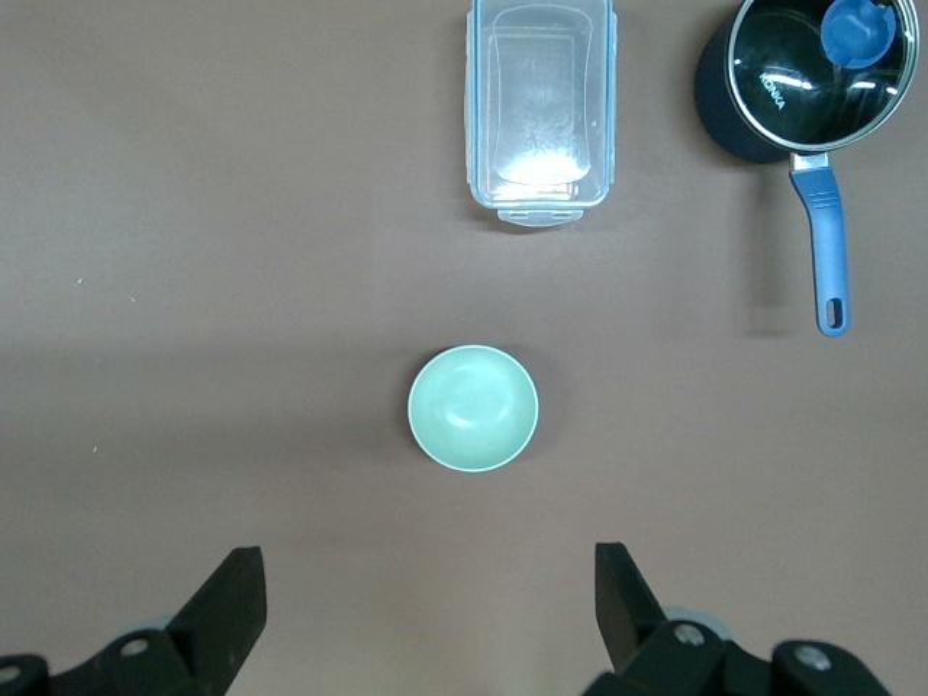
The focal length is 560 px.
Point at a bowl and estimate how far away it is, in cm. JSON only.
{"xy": [471, 398], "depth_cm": 61.6}
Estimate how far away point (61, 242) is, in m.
0.591
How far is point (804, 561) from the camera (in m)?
0.653
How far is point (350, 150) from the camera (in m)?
0.579
